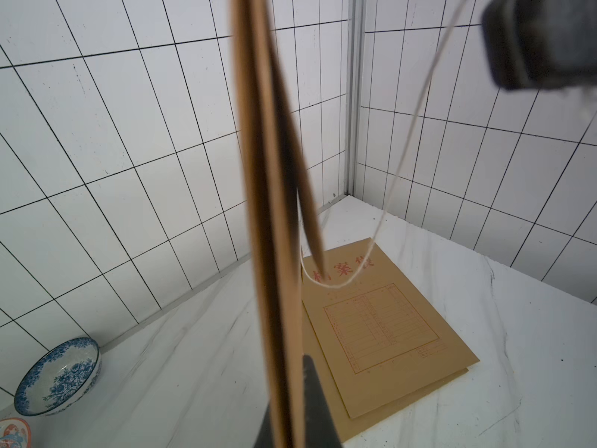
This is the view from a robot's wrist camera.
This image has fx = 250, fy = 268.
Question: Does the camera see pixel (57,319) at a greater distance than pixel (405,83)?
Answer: no

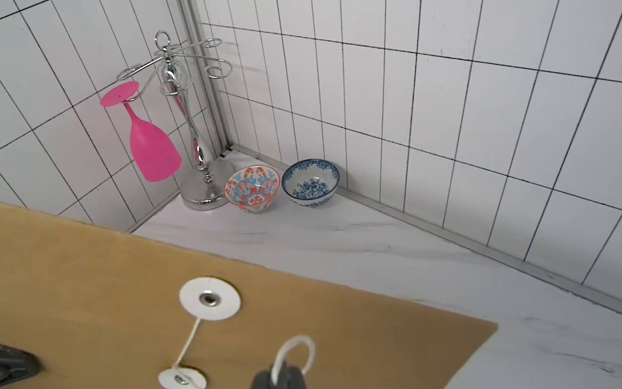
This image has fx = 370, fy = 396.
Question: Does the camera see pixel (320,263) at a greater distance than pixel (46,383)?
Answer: yes

